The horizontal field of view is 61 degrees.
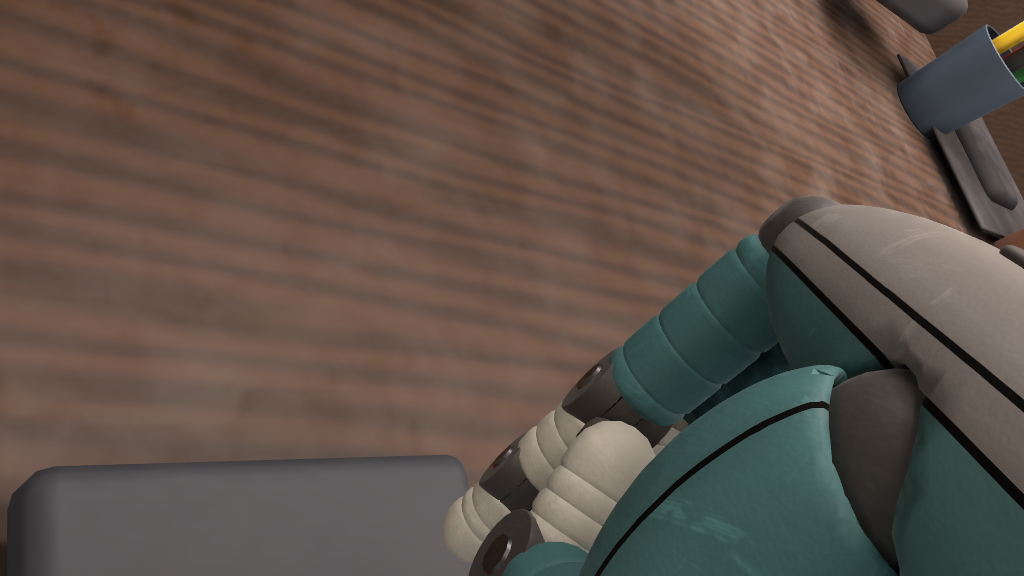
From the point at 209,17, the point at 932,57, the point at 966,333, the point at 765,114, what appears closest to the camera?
the point at 966,333

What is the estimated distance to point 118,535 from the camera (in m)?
0.216

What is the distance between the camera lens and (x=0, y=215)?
0.271 meters

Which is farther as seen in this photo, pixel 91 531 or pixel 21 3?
pixel 21 3

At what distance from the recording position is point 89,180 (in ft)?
0.970

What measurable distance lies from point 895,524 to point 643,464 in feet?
0.169

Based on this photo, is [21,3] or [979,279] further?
[21,3]

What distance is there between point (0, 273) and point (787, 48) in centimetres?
74.2

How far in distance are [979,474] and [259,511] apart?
214mm

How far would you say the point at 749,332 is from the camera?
12.1 cm

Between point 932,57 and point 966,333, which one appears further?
point 932,57

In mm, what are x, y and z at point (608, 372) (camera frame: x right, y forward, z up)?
(14, 131, -13)

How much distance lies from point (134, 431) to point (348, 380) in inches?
3.25

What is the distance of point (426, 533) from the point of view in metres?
0.276

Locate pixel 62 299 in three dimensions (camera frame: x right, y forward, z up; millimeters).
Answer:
(-141, 272, -4)

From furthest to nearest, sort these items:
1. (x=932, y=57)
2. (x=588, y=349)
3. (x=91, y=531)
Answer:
(x=932, y=57) → (x=588, y=349) → (x=91, y=531)

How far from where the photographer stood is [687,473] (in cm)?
8.0

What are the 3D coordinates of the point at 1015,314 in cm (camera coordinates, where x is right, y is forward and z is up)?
(4.2, 7.3, -0.2)

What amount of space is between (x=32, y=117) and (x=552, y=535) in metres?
0.258

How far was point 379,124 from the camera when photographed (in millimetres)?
404

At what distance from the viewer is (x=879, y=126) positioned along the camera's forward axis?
0.921 metres

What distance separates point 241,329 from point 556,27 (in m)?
0.329

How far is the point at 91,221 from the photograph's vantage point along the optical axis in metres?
0.290
